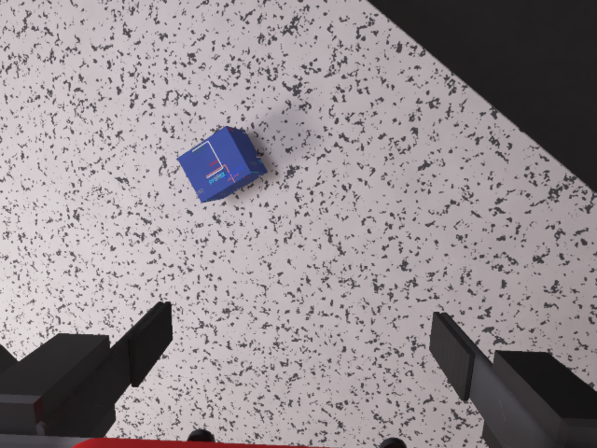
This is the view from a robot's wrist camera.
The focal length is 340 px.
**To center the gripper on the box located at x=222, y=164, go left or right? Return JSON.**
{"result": "left"}

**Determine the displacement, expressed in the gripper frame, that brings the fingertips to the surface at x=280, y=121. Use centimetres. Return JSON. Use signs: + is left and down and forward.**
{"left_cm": 3.4, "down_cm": -10.6, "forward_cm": 36.5}

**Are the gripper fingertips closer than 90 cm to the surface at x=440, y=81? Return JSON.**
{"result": true}

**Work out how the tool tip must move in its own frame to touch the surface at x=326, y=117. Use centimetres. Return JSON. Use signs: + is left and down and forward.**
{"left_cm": -2.8, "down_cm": -11.1, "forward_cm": 35.3}

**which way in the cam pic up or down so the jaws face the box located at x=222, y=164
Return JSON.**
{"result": "up"}

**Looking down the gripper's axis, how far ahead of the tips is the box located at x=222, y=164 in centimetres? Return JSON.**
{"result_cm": 30.9}

